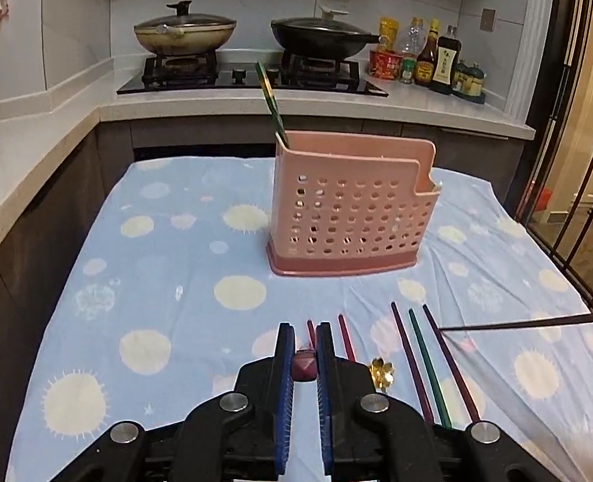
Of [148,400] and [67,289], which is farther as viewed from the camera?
[67,289]

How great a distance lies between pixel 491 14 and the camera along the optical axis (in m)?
1.06

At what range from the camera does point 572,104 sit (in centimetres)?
86.2

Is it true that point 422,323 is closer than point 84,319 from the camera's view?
No

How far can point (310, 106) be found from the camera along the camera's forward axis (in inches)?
33.00

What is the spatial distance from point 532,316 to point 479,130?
77.2 centimetres

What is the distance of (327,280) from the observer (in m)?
0.40

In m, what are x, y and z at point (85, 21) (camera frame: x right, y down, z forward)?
(-0.667, -0.687, 0.823)

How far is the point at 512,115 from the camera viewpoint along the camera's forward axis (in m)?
1.07

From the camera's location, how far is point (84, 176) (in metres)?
0.70

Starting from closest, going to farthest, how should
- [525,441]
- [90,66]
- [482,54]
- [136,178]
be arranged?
1. [525,441]
2. [136,178]
3. [90,66]
4. [482,54]

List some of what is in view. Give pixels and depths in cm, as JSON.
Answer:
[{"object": "gold spoon", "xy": [382, 371], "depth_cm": 29.6}, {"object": "pink perforated utensil holder", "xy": [350, 217], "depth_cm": 37.3}, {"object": "dark red chopstick", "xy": [305, 367], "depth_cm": 12.1}, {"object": "green chopstick", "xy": [270, 104], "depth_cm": 34.5}]

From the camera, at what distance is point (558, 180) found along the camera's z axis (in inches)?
75.14

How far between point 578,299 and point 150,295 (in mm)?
575

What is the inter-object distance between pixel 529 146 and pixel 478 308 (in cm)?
99.5

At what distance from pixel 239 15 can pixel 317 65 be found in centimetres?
41.1

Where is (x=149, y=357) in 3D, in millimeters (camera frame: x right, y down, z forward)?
(-132, 104, 290)

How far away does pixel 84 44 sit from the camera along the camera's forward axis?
853mm
